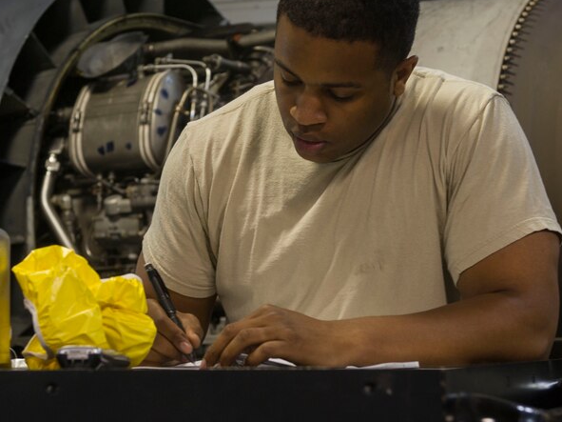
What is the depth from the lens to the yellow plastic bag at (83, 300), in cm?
166.3
